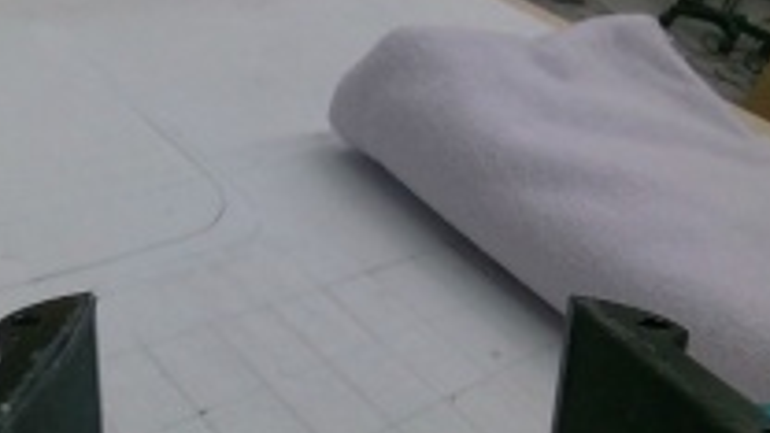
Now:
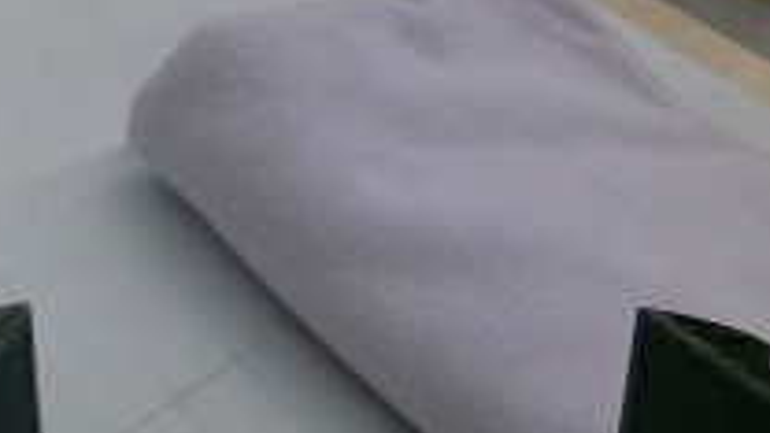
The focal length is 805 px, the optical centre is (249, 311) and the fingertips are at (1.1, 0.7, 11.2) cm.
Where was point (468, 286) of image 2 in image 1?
[594, 196]
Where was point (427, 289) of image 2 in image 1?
[563, 195]
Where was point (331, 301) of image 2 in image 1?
[490, 208]
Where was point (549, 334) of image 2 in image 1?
[658, 228]
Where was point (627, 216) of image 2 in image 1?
[717, 186]
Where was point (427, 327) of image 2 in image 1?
[563, 218]
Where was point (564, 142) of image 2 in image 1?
[665, 142]
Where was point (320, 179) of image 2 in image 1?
[482, 124]
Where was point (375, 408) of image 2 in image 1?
[518, 300]
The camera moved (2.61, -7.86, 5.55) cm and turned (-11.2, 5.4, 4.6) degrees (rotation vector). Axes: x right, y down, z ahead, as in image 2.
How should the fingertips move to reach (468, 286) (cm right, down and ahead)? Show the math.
In image 1: (594, 196)
Lens distortion: small
Without the rotation = (594, 196) rotated by (11.2, -5.4, -4.6) degrees = (506, 11)
Parallax in y = 11 - 286 = -275 px
Pixels from centre = 11 - 311 = -300 px
Depth = (focal length * move down - pixels from centre * move ahead) / parallax = (805 * (-7.86) - (-300) * 5.55) / (-275) = (-6327.3 - (-1665)) / (-275) = -4662.3 / (-275) = 17.0 cm
Right of the camera = (x - centre x) * depth / focal length = (468 - 249) * 17.0 / 805 = 4.6 cm
Down from the camera = (y - centre y) * depth / focal length = (286 - 311) * 17.0 / 805 = -0.5 cm
Offset = (right, down, depth) - fingertips = (4.6, -0.5, 17.0) - (1.1, 0.7, 11.2) = (3.5, -1.2, 5.8) cm
Between the fingers? no
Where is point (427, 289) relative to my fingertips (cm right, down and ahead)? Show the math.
In image 1: (563, 195)
Lens distortion: small
Without the rotation = (563, 195) rotated by (11.2, -5.4, -4.6) degrees = (475, 11)
Parallax in y = 11 - 289 = -278 px
Pixels from centre = 11 - 311 = -300 px
Depth = (focal length * move down - pixels from centre * move ahead) / parallax = (805 * (-7.86) - (-300) * 5.55) / (-278) = (-6327.3 - (-1665)) / (-278) = -4662.3 / (-278) = 16.8 cm
Right of the camera = (x - centre x) * depth / focal length = (427 - 249) * 16.8 / 805 = 3.7 cm
Down from the camera = (y - centre y) * depth / focal length = (289 - 311) * 16.8 / 805 = -0.5 cm
Offset = (right, down, depth) - fingertips = (3.7, -0.5, 16.8) - (1.1, 0.7, 11.2) = (2.6, -1.2, 5.6) cm
Between the fingers? no
